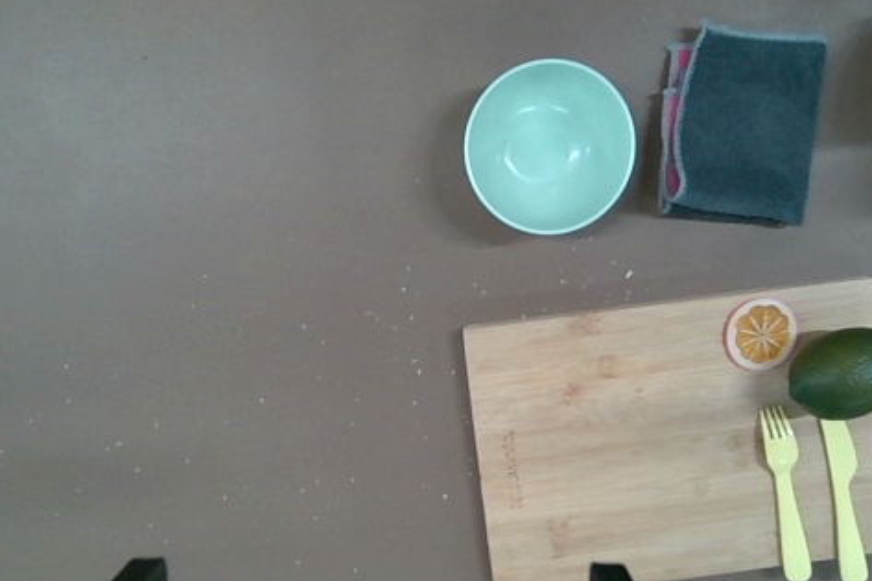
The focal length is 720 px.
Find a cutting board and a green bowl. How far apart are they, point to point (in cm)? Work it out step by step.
Cutting board: pixel (618, 428), depth ≈ 57.7 cm
Green bowl: pixel (548, 133), depth ≈ 53.0 cm
Gap in the image plane ≈ 23.5 cm
Depth gap = 57.7 - 53.0 = 4.7 cm
Straight-line distance = sqrt(gap in the image plane^2 + depth gap^2) = sqrt(23.5^2 + 4.7^2) = 24.0 cm
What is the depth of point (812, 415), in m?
0.552
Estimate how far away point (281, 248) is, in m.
0.566
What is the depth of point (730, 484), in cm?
58.6
